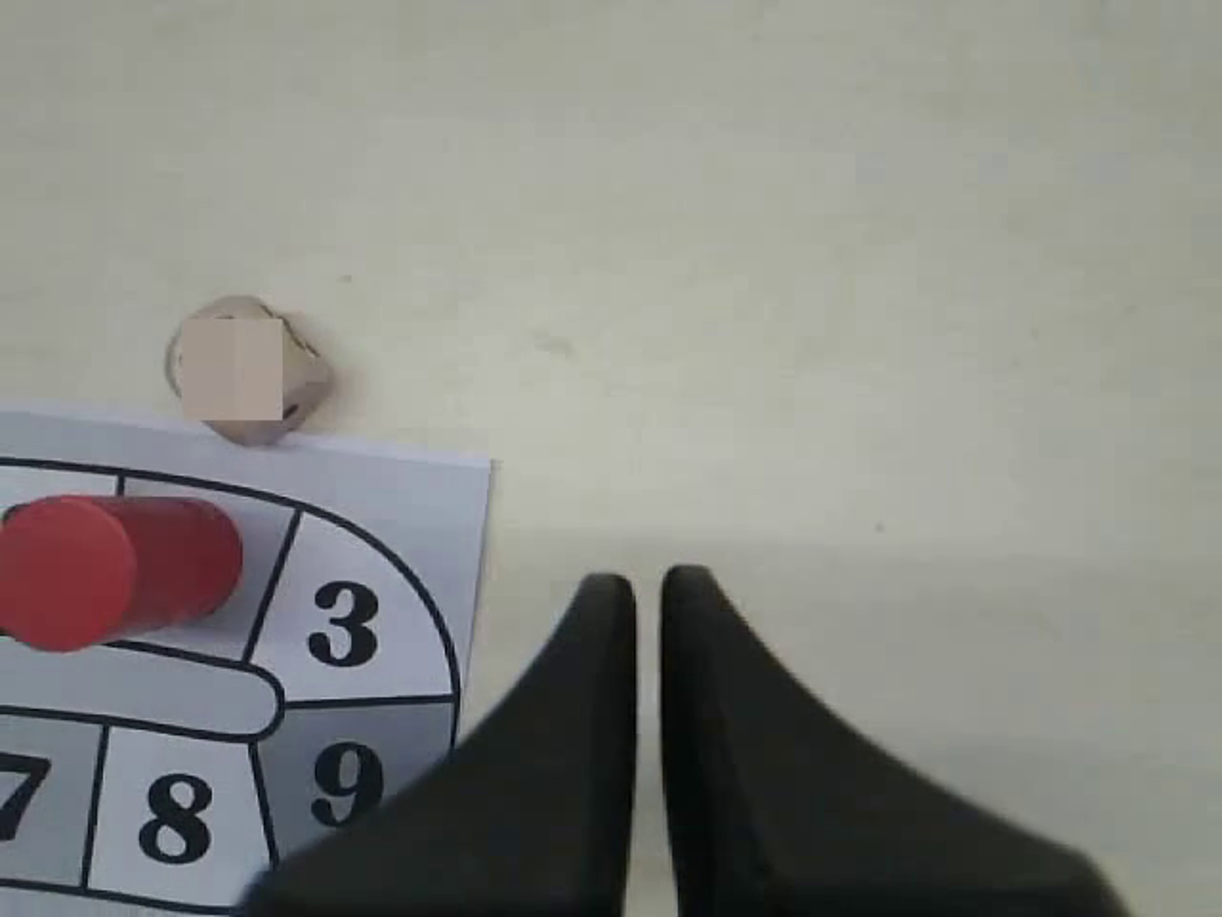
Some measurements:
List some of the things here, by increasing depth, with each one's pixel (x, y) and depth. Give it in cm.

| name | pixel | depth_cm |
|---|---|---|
| red cylinder | [77, 572] | 20.5 |
| beige wooden block | [237, 367] | 23.3 |

